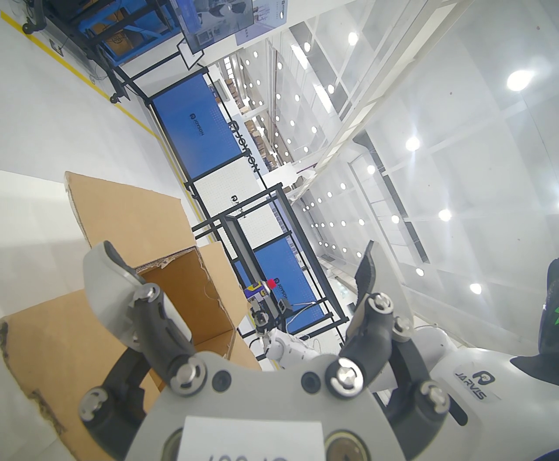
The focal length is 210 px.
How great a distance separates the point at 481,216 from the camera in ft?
12.76

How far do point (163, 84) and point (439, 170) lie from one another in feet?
17.77

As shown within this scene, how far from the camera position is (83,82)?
1771 millimetres

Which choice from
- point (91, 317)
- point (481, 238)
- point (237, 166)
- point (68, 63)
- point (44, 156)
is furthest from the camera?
point (481, 238)

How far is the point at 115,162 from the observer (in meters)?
1.78

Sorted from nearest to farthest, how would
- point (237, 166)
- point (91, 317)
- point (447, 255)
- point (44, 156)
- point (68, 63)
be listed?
1. point (91, 317)
2. point (44, 156)
3. point (68, 63)
4. point (237, 166)
5. point (447, 255)

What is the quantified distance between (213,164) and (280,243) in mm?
1605

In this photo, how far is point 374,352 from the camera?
6.4 centimetres

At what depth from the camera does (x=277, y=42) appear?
14.643ft

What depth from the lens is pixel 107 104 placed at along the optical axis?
206.2cm

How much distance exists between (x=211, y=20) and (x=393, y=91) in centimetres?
390.0

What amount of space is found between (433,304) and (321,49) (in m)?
6.63

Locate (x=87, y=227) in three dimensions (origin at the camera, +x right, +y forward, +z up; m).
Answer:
(-0.187, 0.210, 0.007)

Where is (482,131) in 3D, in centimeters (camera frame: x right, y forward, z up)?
(380.5, 338.0, 182.2)

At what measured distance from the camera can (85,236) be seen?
206 mm

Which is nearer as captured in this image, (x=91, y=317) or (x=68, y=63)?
(x=91, y=317)

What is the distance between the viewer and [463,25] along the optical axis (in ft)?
9.30

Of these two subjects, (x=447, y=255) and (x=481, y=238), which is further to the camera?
(x=447, y=255)

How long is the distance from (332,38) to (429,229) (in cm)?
463.1

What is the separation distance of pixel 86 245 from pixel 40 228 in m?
0.09

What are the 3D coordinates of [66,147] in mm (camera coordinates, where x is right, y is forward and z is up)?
(-1318, 1284, 572)

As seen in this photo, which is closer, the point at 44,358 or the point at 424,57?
the point at 44,358

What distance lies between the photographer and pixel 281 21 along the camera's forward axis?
286.8 centimetres
